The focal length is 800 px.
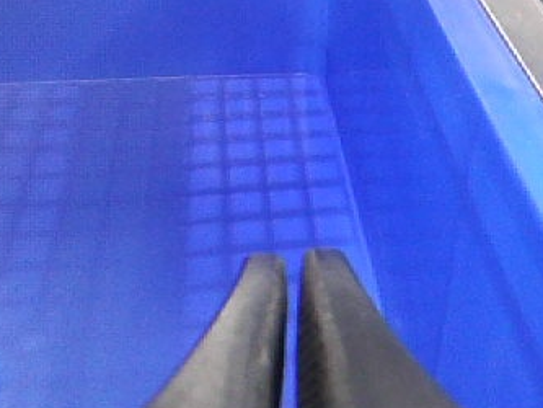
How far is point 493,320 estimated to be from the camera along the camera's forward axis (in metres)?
0.212

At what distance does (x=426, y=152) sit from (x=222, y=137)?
0.209m

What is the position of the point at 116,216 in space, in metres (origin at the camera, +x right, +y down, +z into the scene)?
(-0.078, 0.006, 0.411)

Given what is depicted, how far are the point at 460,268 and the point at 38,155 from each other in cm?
28.5

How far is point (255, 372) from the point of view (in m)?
0.086

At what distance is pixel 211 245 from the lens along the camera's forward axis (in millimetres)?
394

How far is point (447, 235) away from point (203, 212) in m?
0.186

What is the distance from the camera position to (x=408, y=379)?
0.085m

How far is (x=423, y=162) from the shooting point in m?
0.272

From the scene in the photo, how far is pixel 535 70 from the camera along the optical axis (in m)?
0.491

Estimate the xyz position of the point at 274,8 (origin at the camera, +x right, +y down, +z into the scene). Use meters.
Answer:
(0.002, -0.118, 0.477)

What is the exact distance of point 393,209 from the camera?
0.323 meters

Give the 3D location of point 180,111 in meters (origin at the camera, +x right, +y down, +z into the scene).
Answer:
(-0.055, -0.055, 0.479)

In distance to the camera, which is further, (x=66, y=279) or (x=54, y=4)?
(x=54, y=4)

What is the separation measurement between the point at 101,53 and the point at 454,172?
0.312m

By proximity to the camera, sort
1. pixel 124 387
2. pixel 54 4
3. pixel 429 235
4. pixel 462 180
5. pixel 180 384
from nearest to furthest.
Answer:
pixel 180 384
pixel 462 180
pixel 429 235
pixel 124 387
pixel 54 4

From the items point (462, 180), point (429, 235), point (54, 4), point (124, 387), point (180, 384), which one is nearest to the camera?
point (180, 384)

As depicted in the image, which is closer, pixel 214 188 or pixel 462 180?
pixel 462 180

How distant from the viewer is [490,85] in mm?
211

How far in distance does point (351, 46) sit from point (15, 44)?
21.5 centimetres

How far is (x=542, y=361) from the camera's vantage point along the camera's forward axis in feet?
0.588

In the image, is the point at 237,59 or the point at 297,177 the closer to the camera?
the point at 297,177

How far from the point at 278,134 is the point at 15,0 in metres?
0.173
